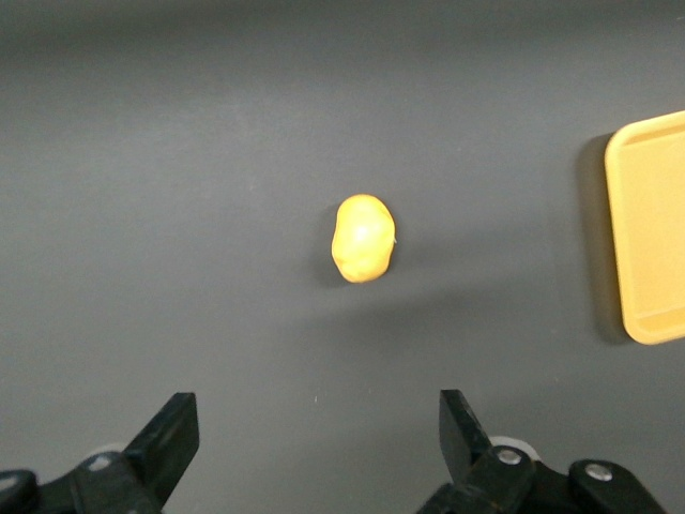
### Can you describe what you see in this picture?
A small, lumpy yellow object sits on a plain grey surface, with part of a yellow-orange tray at the right and two black gripper fingers at the bottom.

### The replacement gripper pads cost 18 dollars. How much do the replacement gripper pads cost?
18 dollars

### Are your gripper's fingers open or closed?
They are open.

### please estimate depth for the potato near (364, 237)
I need it in cm. Format: JSON
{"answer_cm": 42.7}

